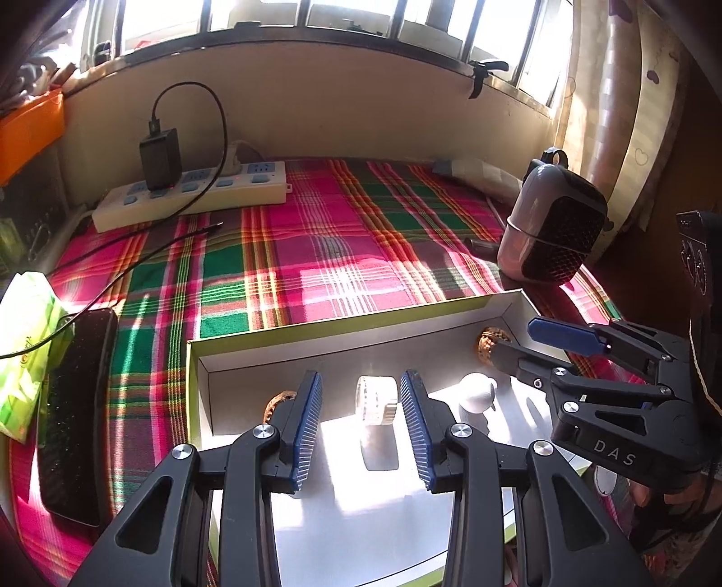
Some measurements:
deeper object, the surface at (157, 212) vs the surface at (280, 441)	the surface at (157, 212)
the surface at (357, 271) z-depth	0.235 m
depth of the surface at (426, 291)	0.234 m
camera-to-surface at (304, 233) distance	0.259 m
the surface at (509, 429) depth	0.160 m
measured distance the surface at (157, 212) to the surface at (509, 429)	0.390 m
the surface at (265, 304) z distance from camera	0.195 m
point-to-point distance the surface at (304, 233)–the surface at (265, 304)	0.095 m
